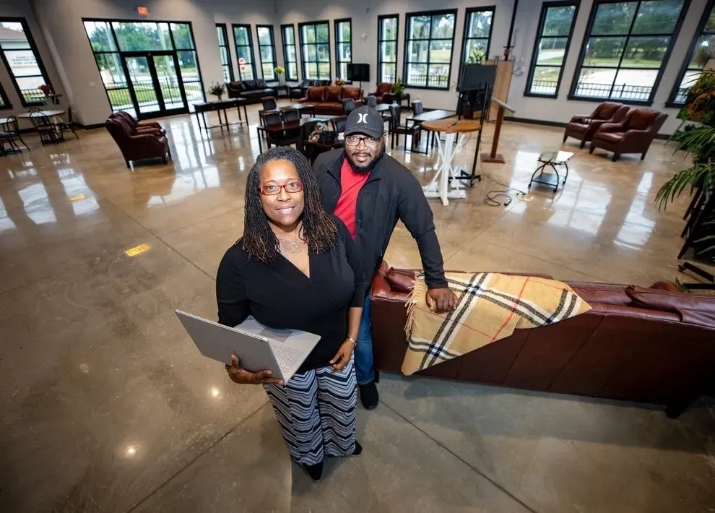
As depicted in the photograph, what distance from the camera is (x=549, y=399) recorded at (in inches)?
81.5

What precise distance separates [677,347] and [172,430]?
2743 millimetres

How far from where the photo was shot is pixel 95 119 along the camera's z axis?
9.78 meters

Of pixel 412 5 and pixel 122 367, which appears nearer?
pixel 122 367

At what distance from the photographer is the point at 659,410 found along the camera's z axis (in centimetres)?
200

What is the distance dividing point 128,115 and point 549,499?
29.3 ft

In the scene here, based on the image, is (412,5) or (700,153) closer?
(700,153)

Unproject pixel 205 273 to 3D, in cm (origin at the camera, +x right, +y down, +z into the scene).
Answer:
(-155, 17, 333)

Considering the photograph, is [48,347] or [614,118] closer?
[48,347]

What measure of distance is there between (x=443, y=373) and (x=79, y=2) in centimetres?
1282

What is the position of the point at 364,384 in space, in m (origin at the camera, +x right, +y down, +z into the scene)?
(0.04, 0.78, 2.01)

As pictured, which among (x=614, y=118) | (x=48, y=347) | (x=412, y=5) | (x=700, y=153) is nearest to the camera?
(x=48, y=347)

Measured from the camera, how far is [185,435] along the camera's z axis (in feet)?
6.24

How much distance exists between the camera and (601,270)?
10.8 feet

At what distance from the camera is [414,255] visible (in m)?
3.60

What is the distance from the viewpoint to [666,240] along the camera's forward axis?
381 cm

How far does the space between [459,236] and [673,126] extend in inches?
301

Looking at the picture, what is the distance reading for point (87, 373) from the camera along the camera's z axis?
2.29 m

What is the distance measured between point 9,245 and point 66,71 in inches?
317

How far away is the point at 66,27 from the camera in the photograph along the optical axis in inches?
340

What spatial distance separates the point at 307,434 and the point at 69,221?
4.88 meters

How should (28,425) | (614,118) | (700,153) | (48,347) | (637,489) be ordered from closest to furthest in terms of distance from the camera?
(637,489), (28,425), (48,347), (700,153), (614,118)

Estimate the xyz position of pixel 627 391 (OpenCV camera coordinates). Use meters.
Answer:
(1.59, 0.80, 1.93)
